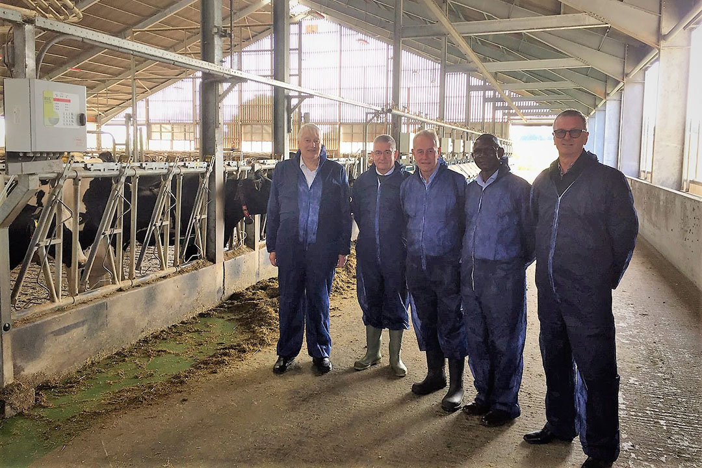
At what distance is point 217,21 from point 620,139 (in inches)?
603

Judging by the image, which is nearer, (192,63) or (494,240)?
(494,240)

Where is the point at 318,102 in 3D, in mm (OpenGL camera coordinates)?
(-1566, 6281, -27234)

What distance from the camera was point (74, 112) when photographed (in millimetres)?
3428

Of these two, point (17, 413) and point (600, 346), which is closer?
point (600, 346)

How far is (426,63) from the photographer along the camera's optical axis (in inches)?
1043

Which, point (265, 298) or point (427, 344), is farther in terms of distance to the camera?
point (265, 298)

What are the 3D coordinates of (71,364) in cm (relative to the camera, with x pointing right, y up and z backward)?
(-200, -94, -410)

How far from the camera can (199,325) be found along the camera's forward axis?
17.6ft

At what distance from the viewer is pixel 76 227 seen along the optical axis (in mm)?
4375

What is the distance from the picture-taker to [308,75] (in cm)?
2630

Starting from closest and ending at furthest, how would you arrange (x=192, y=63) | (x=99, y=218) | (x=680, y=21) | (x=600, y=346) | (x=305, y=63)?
(x=600, y=346), (x=192, y=63), (x=99, y=218), (x=680, y=21), (x=305, y=63)

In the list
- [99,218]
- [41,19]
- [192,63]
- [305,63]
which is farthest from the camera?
[305,63]

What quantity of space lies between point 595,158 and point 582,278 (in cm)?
64

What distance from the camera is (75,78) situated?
22.8 m

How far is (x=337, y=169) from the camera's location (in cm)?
437

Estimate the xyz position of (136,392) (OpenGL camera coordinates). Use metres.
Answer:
(-1.45, -1.07, -3.85)

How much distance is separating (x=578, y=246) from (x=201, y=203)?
164 inches

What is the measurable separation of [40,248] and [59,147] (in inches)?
45.3

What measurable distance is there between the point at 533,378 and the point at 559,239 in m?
1.62

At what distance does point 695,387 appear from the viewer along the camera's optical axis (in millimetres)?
4000

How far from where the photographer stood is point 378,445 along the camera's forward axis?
318cm

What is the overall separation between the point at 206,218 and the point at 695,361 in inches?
185
